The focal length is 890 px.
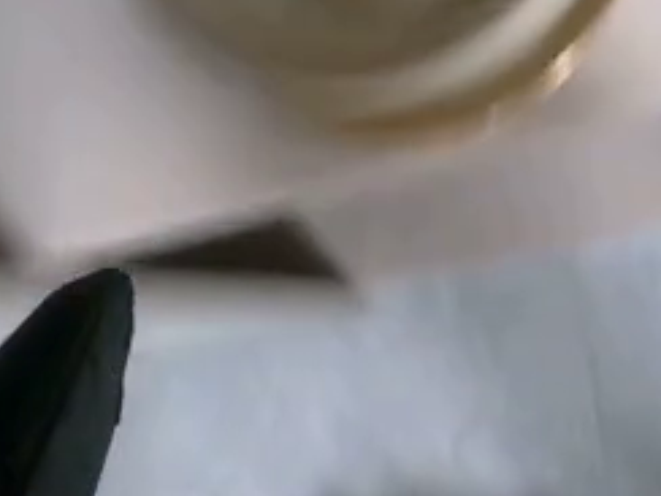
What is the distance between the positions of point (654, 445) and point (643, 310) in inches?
4.08

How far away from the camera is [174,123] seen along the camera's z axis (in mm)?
349

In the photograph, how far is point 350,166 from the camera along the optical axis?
12.45 inches

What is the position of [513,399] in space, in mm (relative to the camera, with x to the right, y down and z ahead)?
(148, 122, 696)

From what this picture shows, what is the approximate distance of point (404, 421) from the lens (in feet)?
2.42

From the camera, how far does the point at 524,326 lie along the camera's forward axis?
0.70 m

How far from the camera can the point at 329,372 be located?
77.0 centimetres

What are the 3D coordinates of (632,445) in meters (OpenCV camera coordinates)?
(0.233, 0.151, 0.653)

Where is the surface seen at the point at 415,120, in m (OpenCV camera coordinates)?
(0.029, -0.041, 0.291)

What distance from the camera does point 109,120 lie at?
0.36 meters

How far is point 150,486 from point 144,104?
57.6 centimetres

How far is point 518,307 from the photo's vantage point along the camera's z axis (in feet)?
2.29

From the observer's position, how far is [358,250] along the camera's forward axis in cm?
60.9

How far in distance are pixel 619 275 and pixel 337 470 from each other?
0.29m

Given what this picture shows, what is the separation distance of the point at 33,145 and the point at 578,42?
22.2 cm

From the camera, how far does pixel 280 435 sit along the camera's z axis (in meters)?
0.79
